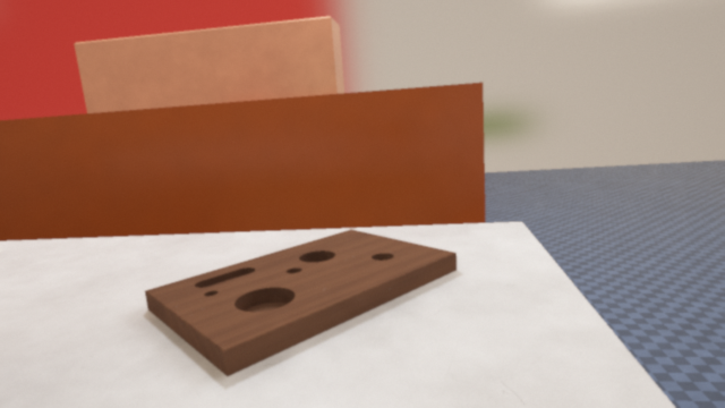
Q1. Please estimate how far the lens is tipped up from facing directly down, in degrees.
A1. 78°.

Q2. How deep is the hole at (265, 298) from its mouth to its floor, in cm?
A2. 1.0 cm.

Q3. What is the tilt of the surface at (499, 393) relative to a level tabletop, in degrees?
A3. 0°.

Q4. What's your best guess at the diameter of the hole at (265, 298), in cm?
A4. 3.3 cm.

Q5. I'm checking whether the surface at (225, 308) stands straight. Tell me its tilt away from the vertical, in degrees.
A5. 90°.

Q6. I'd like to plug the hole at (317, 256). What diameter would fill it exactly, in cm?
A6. 2.6 cm.

